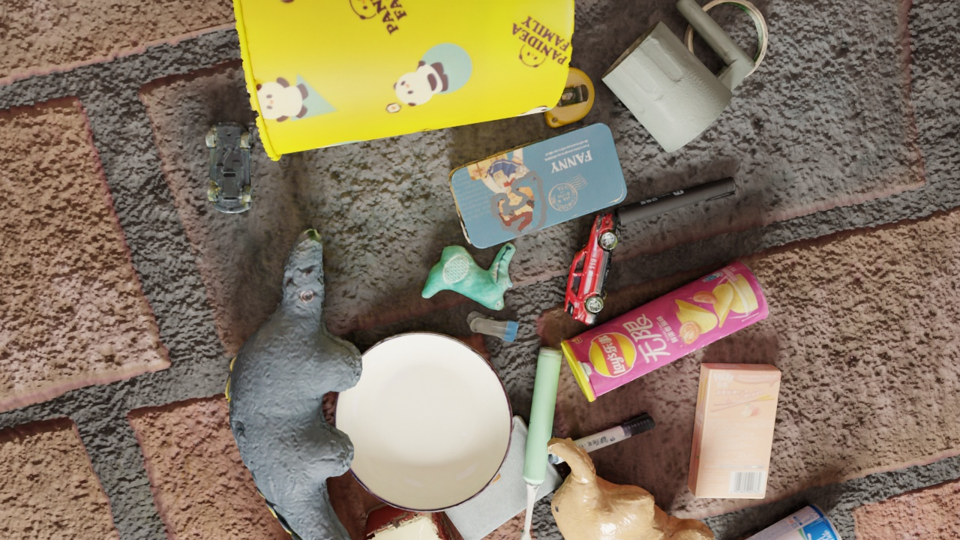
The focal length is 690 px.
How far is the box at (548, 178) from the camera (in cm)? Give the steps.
Opposite edges: (458, 212), (618, 158)
True span: about 17.4 cm
Span in the image = sqrt((618 - 458)^2 + (212 - 158)^2) = 169 px
Distance = focal length * true span / span in the image = 690 * 17.4 / 169 = 71.0 cm
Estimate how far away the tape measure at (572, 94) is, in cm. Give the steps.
Opposite edges: (583, 71), (551, 127)
True span: about 6.7 cm
Span in the image = sqrt((583 - 551)^2 + (127 - 71)^2) = 64 px
Distance = focal length * true span / span in the image = 690 * 6.7 / 64 = 72.2 cm
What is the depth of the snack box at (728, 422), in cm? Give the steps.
Opposite edges: (742, 363), (725, 498)
True span: about 15.6 cm
Span in the image = sqrt((742 - 725)^2 + (498 - 363)^2) = 136 px
Distance = focal length * true span / span in the image = 690 * 15.6 / 136 = 79.1 cm
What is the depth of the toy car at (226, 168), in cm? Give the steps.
Opposite edges: (230, 122), (230, 213)
True span: about 9.2 cm
Span in the image = 213 - 122 = 91 px
Distance = focal length * true span / span in the image = 690 * 9.2 / 91 = 69.8 cm
